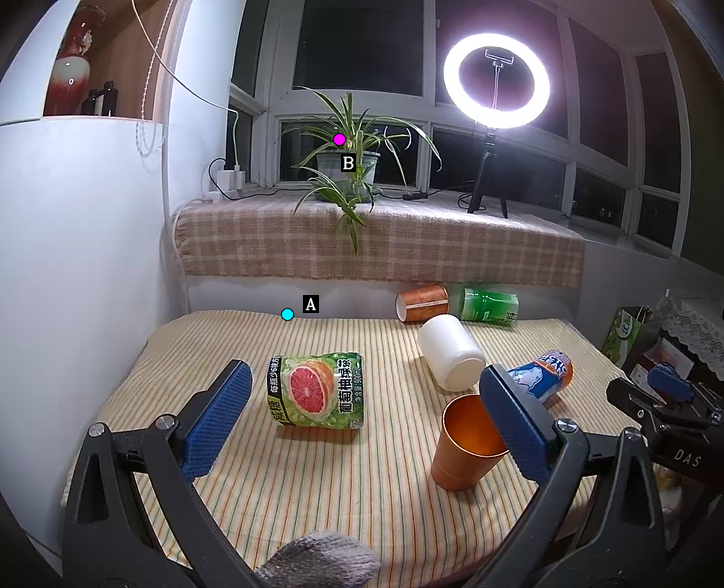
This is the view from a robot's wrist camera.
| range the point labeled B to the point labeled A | 390mm. |
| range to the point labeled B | 550mm. |
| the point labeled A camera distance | 551mm. |
